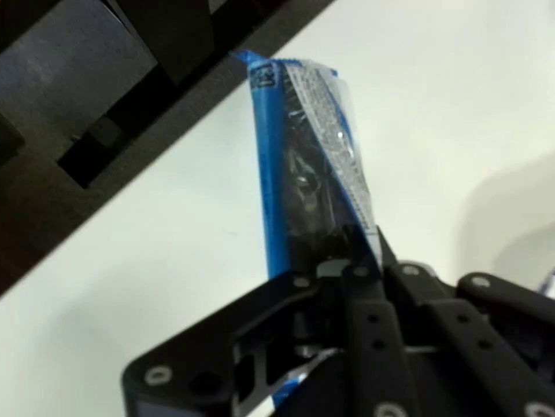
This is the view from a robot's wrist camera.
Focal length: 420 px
[request] How much distance separates the camera from the white table at <169, 242> in inches?
[reply] 8.8
[request] From the camera, how far is the blue packet at <307, 174> in inches?
[reply] 5.5
[request] The spot at pixel <255, 292> is how far from the camera in inches?
[reply] 4.5
[request] What's the depth of the spot at pixel <214, 242> in this frame in inches?
[reply] 8.9
[request] So is the spot at pixel <220, 229> further from the camera than 6 inches, would you say? Reply YES or NO.
[reply] YES
[request] How far does the spot at pixel <119, 340> lie from the point of view of this shot in inches?
[reply] 9.0
[request] Taking 20 inches as the threshold, is the spot at pixel <86, 21> beyond it from the camera? Reply YES or NO.
[reply] YES
[request] Work out how far the spot at pixel <518, 266> is from the camera's viewpoint. In inches, please.
[reply] 9.8
